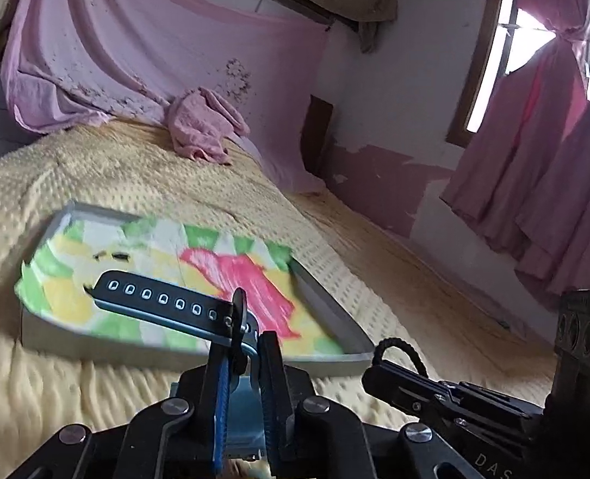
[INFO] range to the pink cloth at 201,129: 1.216 meters
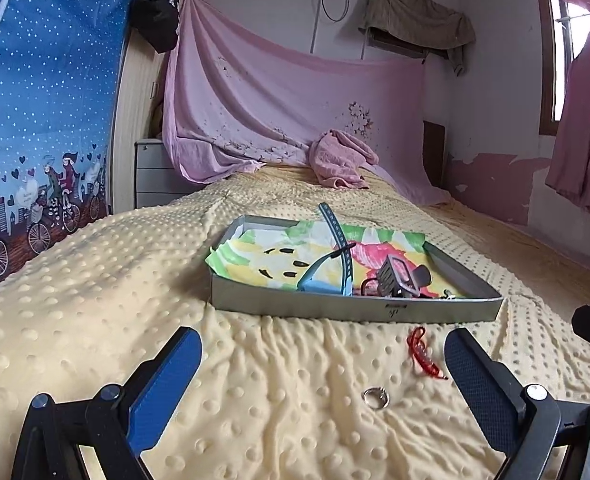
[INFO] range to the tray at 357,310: 0.274 meters
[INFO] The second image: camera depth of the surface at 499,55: 1.157 meters
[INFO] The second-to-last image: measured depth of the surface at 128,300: 0.100 meters
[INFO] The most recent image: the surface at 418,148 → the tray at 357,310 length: 1.789 meters
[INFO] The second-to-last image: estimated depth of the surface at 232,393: 0.109 meters
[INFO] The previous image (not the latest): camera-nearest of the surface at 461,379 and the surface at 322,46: the surface at 461,379
